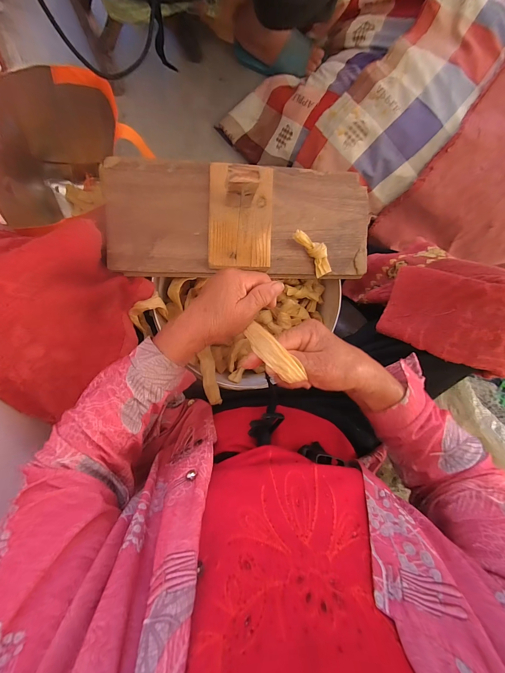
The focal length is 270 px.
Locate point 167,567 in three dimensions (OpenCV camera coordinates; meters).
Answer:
(-0.060, 0.163, 0.191)

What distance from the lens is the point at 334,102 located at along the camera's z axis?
55.2cm

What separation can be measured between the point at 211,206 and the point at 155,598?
1.336 feet

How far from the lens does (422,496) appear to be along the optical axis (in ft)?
1.049

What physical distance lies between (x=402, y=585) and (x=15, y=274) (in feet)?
1.410

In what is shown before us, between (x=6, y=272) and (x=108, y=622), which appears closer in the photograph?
(x=108, y=622)

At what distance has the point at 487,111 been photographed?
51.1cm

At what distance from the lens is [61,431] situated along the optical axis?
270 mm

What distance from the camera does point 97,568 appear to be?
197 mm

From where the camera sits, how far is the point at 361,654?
164 millimetres

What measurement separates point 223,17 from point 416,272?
2.412 feet

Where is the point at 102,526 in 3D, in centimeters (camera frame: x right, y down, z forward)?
(-12.7, 16.2, 23.1)

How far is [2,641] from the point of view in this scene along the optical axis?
158mm

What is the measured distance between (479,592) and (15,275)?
473 mm

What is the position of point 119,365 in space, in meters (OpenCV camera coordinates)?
(-0.143, 0.031, 0.291)

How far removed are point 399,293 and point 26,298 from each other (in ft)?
1.571

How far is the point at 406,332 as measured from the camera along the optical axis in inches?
15.40

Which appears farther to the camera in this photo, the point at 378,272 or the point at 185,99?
the point at 185,99

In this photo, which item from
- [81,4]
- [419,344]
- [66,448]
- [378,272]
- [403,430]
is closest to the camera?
[66,448]

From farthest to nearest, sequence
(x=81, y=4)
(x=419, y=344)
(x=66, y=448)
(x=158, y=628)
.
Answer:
(x=81, y=4)
(x=419, y=344)
(x=66, y=448)
(x=158, y=628)

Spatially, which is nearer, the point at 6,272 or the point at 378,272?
the point at 6,272

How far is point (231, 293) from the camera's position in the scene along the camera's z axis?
0.916 feet

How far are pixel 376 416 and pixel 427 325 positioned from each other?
0.556ft
